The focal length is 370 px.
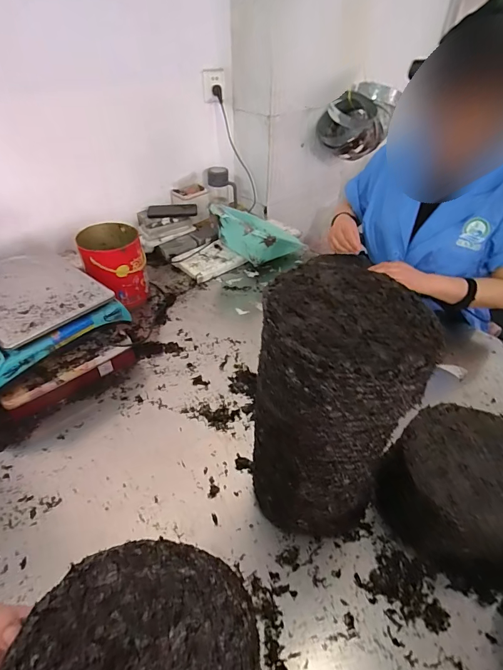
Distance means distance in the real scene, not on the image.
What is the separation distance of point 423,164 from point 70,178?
3.291ft

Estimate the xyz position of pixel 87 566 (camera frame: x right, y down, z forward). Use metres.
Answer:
(-0.140, 0.199, 0.315)

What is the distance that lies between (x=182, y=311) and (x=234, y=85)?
2.473ft

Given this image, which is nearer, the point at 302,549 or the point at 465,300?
the point at 302,549

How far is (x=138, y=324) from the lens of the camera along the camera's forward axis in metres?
0.955

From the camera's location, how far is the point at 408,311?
1.401 feet

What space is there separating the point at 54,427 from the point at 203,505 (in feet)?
1.147

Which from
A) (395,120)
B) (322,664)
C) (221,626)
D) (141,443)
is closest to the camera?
(221,626)

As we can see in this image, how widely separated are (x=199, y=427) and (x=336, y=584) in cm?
34.9

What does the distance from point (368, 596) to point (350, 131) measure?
1.260m

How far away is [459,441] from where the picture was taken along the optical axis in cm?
55.2

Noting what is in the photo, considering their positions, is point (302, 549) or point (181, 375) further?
point (181, 375)

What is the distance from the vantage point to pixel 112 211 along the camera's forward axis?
125.7cm

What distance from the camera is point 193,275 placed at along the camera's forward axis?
1.119 metres

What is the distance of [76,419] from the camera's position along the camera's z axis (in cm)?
74.9

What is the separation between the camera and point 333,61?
4.046ft

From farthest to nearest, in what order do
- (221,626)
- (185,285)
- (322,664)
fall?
(185,285) → (322,664) → (221,626)

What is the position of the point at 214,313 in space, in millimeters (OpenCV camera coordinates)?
(-102, -59, 1006)

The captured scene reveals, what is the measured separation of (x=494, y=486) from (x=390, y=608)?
0.727ft

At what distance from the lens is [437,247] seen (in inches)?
34.22

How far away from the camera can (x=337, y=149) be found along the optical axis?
127.8cm

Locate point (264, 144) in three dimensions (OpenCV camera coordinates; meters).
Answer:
(0.045, -0.639, 1.226)

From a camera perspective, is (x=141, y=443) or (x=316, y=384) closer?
(x=316, y=384)
